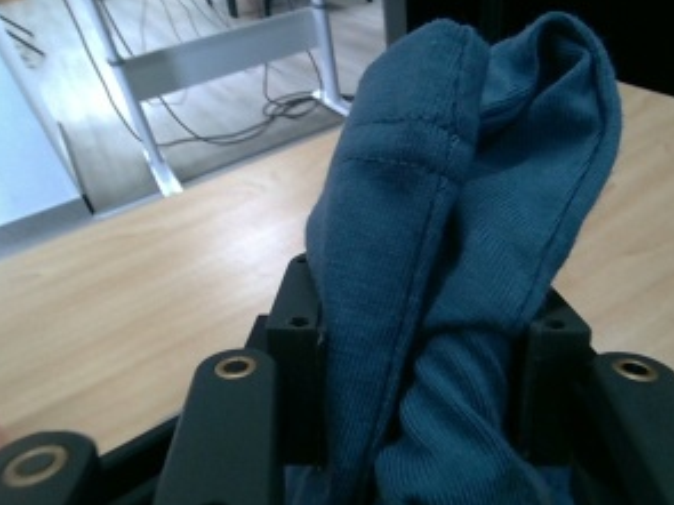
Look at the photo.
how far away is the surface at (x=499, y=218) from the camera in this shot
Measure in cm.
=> 8 cm.
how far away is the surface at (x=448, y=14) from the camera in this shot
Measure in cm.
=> 144 cm.
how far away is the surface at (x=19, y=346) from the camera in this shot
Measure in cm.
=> 30 cm.
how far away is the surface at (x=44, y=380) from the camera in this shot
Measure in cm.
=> 27 cm.
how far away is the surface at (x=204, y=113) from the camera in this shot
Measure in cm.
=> 228 cm.
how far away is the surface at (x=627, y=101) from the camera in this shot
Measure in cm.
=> 42 cm.
